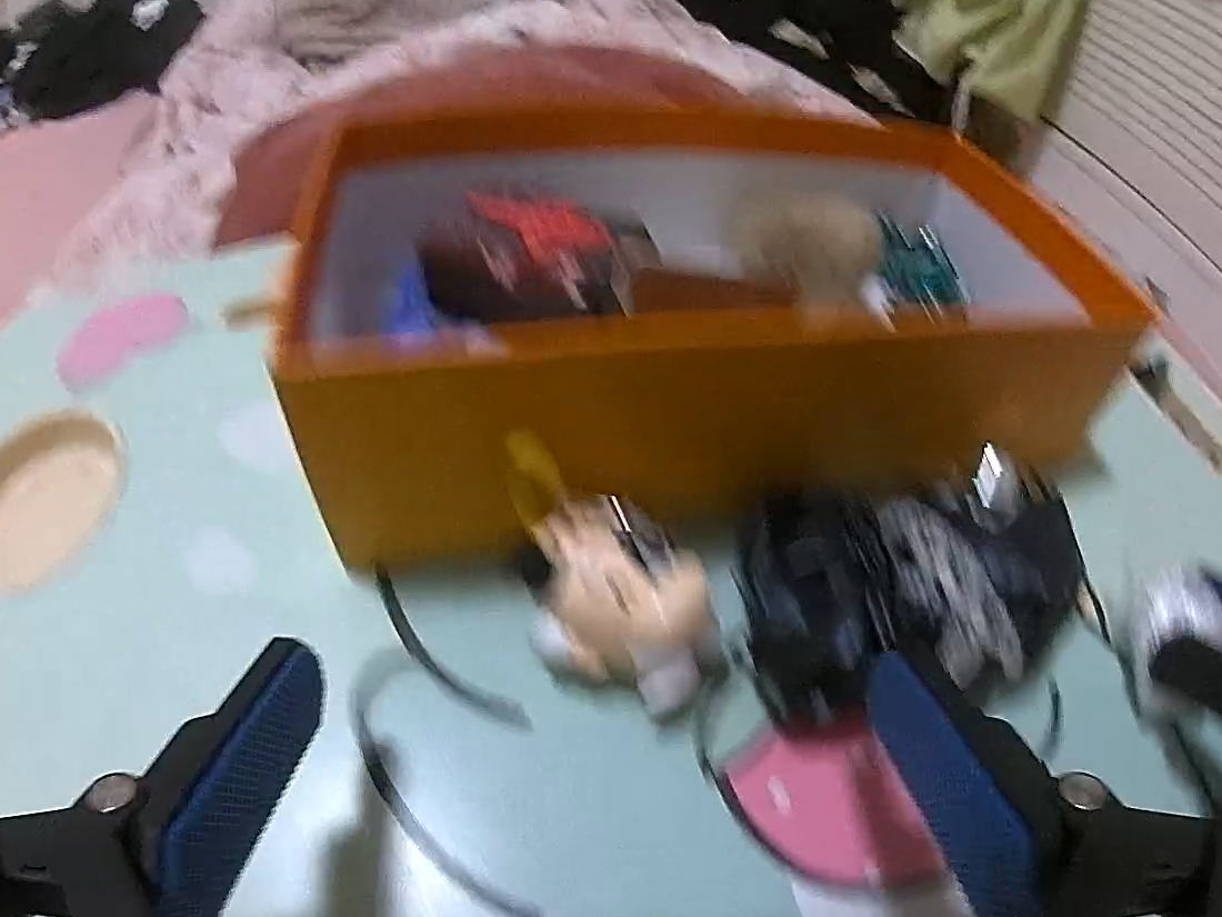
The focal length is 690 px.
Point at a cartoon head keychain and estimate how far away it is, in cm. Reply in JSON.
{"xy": [623, 600], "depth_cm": 12.4}
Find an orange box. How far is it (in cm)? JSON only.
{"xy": [691, 415], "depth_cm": 13.4}
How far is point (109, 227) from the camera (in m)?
0.468
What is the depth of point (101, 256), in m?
0.446
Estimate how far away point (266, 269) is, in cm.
24.0
